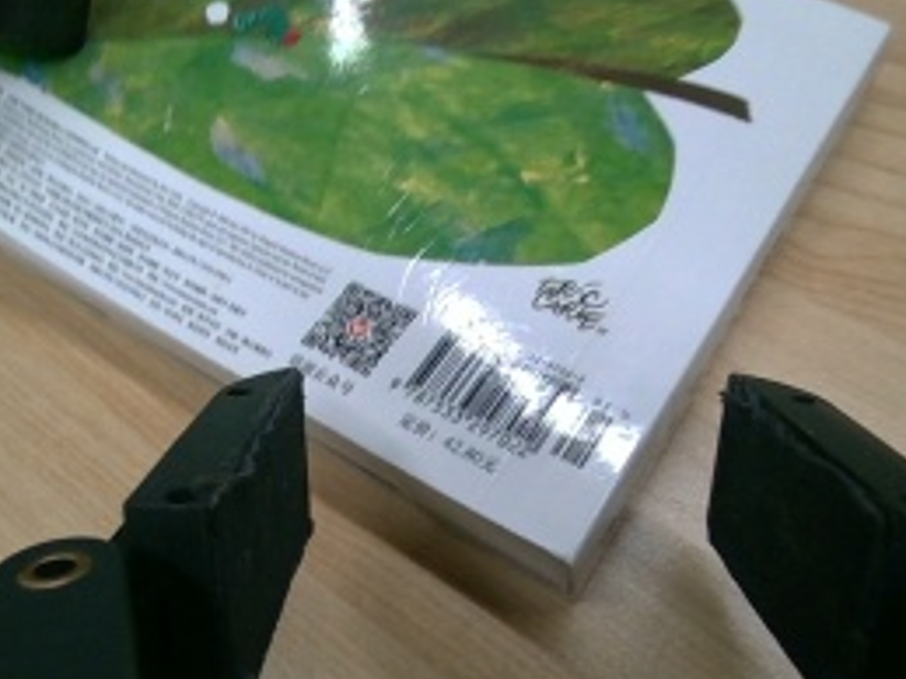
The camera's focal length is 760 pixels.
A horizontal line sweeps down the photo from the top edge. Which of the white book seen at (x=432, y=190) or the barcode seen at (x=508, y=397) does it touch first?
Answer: the white book
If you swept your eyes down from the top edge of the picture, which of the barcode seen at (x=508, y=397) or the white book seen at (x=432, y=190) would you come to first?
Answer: the white book
